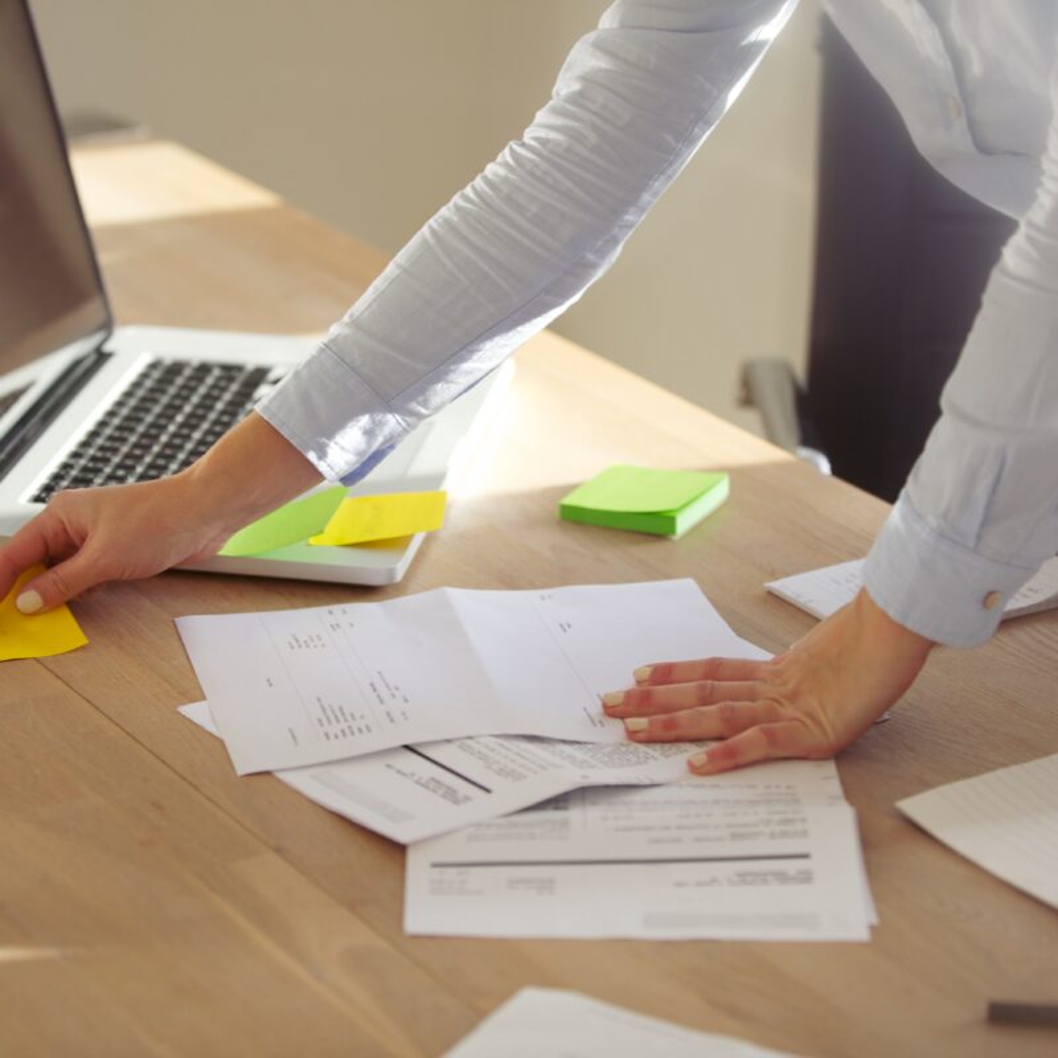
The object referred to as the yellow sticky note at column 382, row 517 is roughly 0.08 m long.
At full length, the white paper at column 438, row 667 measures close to 0.28 m.
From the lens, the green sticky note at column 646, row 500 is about 1.40 m away.
